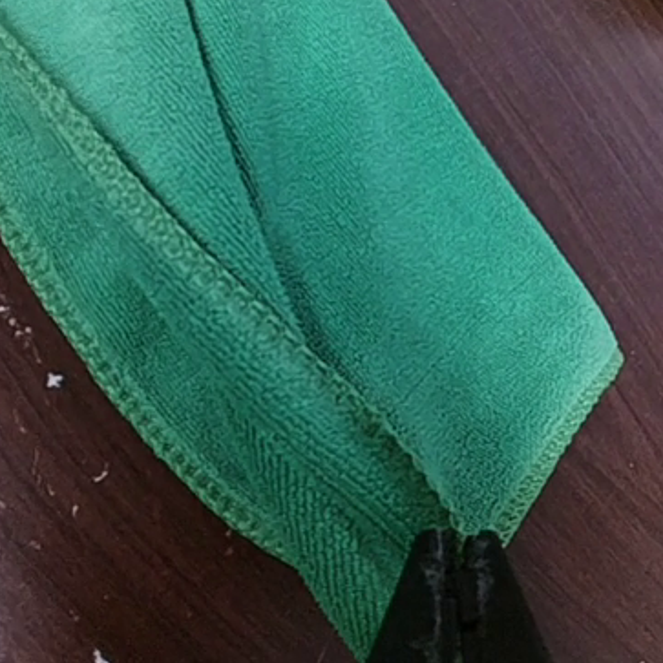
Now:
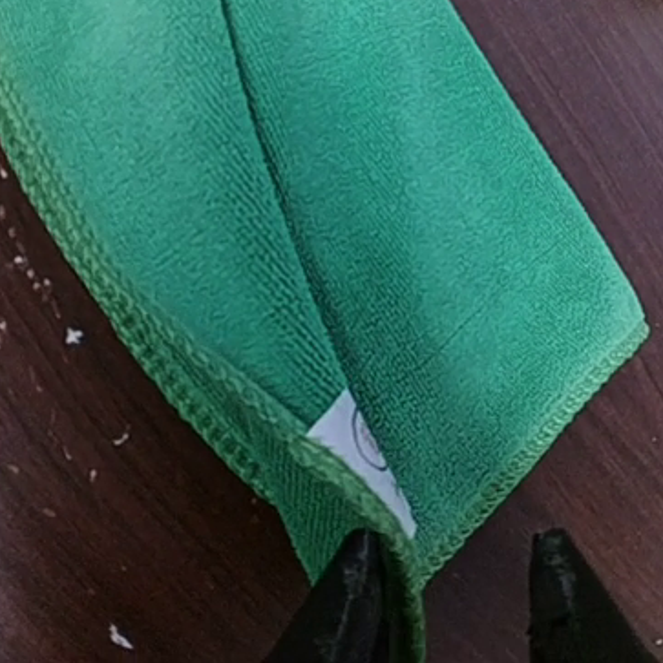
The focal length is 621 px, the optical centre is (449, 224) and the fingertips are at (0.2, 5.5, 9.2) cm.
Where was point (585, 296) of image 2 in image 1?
[567, 321]
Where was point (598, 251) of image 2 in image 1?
[571, 280]
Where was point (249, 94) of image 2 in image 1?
[231, 140]
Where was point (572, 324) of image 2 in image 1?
[560, 347]
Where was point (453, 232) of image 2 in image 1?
[422, 273]
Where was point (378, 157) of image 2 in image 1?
[345, 203]
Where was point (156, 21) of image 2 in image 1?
[139, 70]
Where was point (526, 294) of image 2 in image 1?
[507, 324]
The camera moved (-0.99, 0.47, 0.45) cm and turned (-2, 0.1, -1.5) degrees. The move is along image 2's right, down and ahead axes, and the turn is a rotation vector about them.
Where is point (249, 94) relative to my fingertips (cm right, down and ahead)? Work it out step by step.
Same point in image 1: (231, 140)
Lens distortion: too large to triangulate
Depth by eye ~ 13.7 cm
Right of the camera ~ -4.7 cm
Down from the camera ~ -3.0 cm
From the fingertips = (right, down, depth) - fingertips = (-4.7, -3.0, 13.7) - (0.2, 5.5, 9.2) = (-4.9, -8.5, 4.5) cm
Between the fingers? no
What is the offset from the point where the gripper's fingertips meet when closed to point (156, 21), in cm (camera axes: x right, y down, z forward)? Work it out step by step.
Same point in image 1: (139, 70)
Lens distortion: too large to triangulate
Depth by eye ~ 12.2 cm
Right of the camera ~ -6.5 cm
Down from the camera ~ -4.5 cm
From the fingertips = (right, down, depth) - fingertips = (-6.5, -4.5, 12.2) - (0.2, 5.5, 9.2) = (-6.7, -10.0, 3.0) cm
Between the fingers? no
